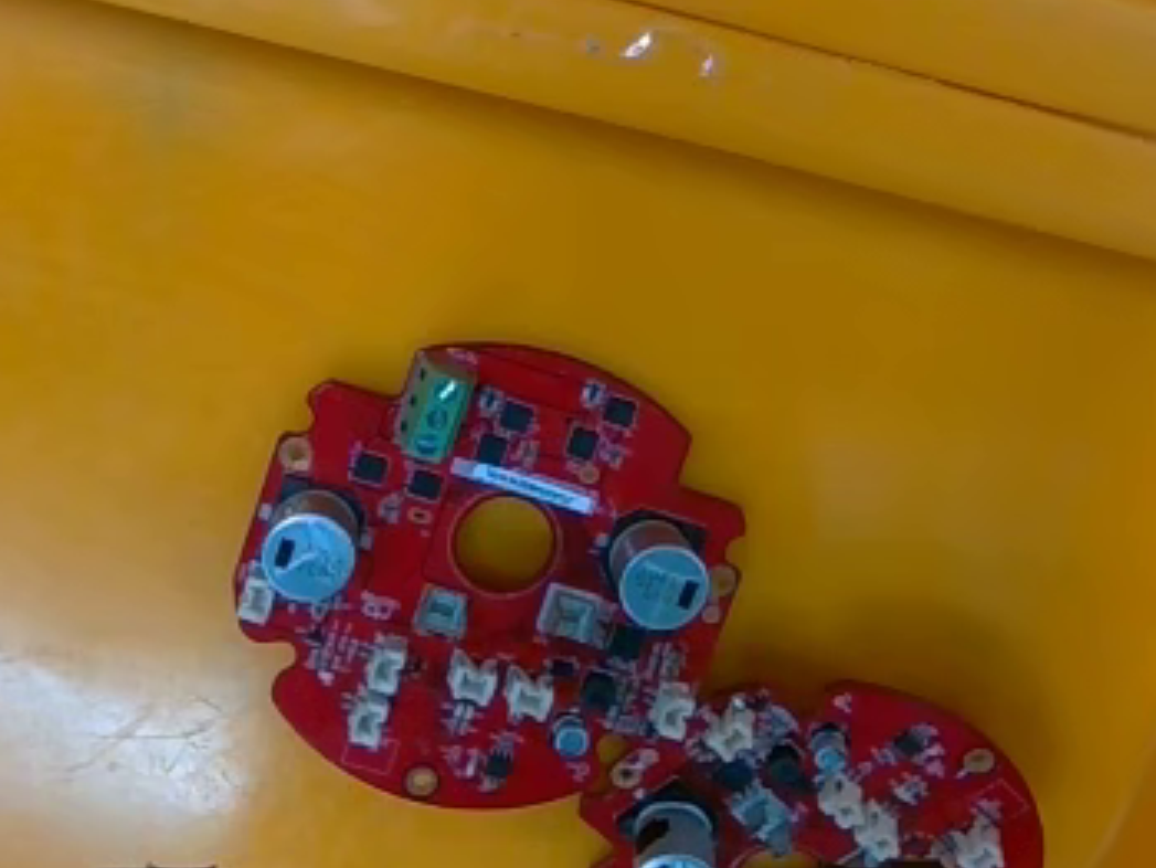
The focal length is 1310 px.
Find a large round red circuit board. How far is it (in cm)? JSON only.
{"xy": [419, 674], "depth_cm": 24.7}
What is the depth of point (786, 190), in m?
0.235
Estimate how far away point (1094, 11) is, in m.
0.162
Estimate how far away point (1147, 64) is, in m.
0.164
